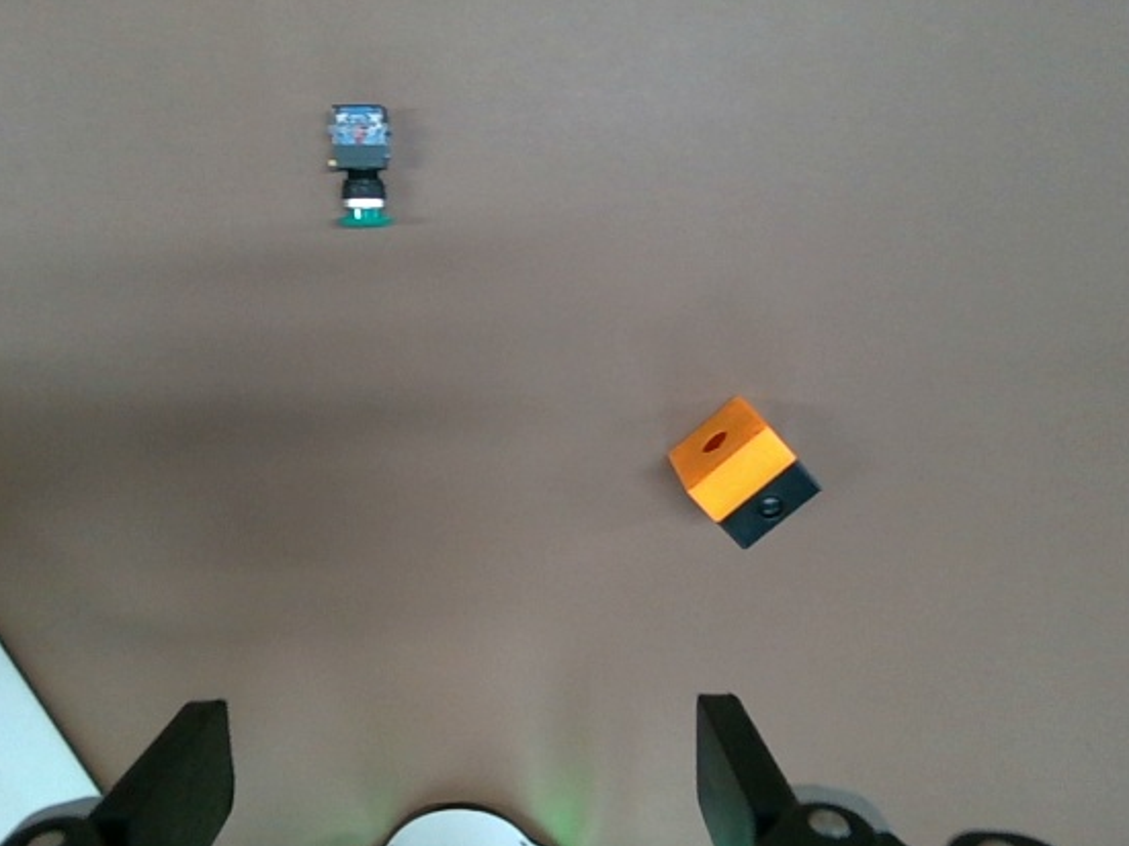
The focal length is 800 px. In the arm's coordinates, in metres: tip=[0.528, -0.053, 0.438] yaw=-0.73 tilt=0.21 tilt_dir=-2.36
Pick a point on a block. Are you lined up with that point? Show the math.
Block: pixel (742, 474)
Going straight down, the gripper lands at: (502, 311)
Gap right in the picture: about 0.166 m
Gap up in the picture: about -0.101 m
Picture right, in the arm's axes = (cos(yaw), sin(yaw)) = (cos(-0.73), sin(-0.73)) = (0.745, -0.667)
Picture up, in the arm's axes = (-sin(yaw), cos(yaw)) = (0.667, 0.745)
Move = gap right * picture right + gap up * picture up = 0.166 * (0.745, -0.667) + (-0.101) * (0.667, 0.745) = (0.056, -0.186) m
New position = tip + move = (0.528, -0.053) + (0.056, -0.186) = (0.584, -0.239) m
Distance to move = sqrt(0.056^2 + (-0.186)^2) = 0.194 m
Lined up (within 0.02 m)? 0.194 >= 0.02, so no
